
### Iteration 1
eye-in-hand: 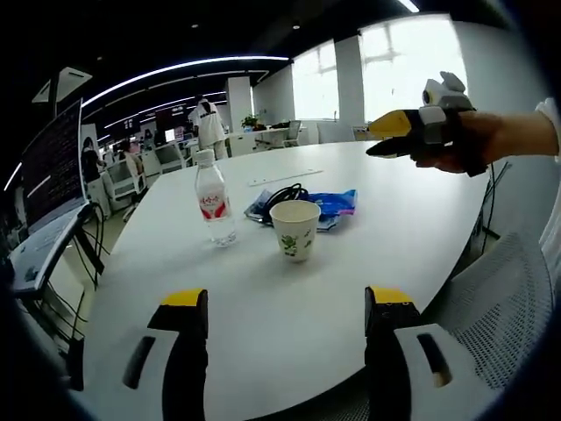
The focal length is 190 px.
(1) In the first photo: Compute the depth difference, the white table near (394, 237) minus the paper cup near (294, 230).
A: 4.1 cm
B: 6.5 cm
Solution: B
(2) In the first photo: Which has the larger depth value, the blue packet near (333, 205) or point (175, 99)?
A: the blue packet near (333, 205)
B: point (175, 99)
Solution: B

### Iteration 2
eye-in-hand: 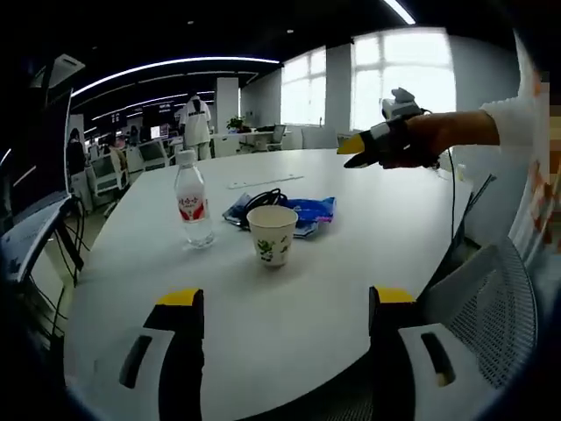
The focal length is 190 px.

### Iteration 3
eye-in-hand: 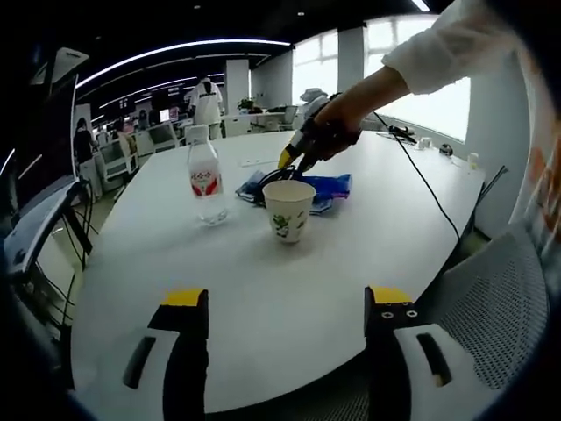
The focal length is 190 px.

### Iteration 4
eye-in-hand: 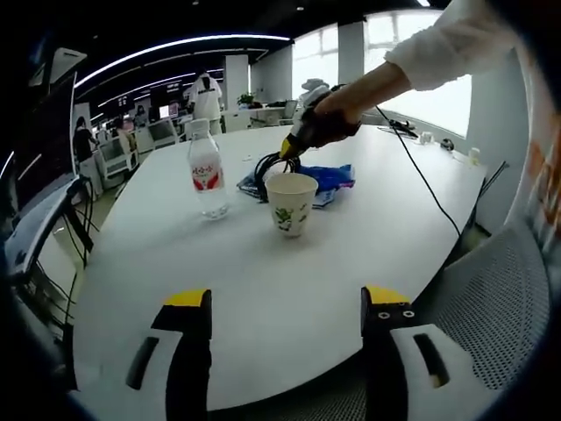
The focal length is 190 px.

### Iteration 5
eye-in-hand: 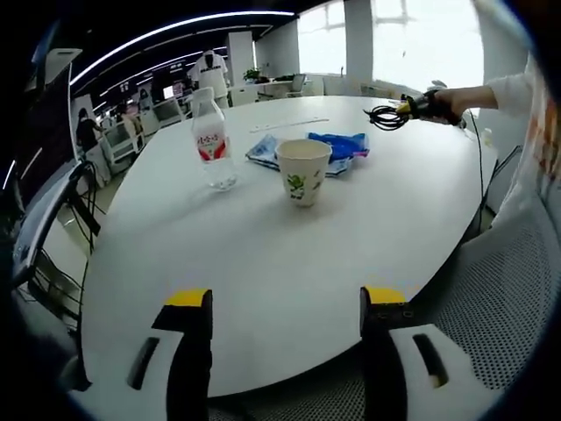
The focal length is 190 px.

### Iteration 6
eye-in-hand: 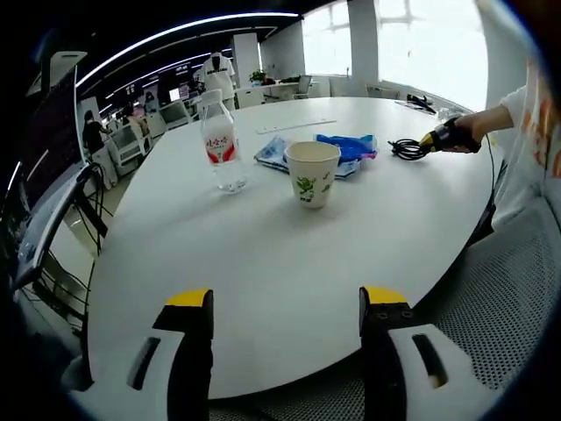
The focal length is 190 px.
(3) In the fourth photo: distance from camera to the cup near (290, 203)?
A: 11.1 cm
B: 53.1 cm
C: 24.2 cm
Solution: C
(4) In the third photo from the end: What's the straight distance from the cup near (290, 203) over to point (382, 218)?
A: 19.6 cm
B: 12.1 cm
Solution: A
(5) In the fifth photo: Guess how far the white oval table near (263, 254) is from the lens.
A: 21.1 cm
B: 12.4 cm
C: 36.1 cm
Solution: A
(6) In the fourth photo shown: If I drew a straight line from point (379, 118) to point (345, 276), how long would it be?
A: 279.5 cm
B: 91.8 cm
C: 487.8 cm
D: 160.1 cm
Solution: A
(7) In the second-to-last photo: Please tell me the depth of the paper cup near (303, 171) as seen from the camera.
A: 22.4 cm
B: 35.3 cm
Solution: A
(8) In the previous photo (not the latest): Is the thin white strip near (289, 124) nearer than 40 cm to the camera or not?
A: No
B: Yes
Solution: A
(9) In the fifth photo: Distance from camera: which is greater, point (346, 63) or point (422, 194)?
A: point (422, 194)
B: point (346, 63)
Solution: B
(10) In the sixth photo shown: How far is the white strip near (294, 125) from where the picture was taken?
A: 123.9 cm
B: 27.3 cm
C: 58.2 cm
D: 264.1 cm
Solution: C
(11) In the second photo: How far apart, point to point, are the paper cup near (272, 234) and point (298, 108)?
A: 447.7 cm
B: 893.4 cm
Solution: A
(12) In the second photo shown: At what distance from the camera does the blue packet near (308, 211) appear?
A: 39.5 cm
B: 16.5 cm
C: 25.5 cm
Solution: A
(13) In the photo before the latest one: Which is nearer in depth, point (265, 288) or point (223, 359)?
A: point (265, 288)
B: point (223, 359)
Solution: B
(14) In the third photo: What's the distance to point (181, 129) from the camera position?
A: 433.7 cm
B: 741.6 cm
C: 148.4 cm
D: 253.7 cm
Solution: D
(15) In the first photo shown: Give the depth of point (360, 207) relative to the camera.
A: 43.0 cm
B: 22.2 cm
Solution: A
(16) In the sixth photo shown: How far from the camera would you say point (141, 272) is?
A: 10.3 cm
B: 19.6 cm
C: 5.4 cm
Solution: B
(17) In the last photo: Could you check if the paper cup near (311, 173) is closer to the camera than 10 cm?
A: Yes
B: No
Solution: B
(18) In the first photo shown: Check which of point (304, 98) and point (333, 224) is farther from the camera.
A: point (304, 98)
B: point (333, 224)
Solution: A
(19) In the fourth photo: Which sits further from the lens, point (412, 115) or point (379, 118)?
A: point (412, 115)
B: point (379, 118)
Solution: B
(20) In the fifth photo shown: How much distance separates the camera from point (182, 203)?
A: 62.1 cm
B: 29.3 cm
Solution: B
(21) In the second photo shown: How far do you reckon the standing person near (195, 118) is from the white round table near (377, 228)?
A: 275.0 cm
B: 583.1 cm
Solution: A
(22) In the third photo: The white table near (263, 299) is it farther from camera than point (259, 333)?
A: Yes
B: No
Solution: A
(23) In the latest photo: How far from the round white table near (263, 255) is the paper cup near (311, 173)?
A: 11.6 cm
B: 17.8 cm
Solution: A
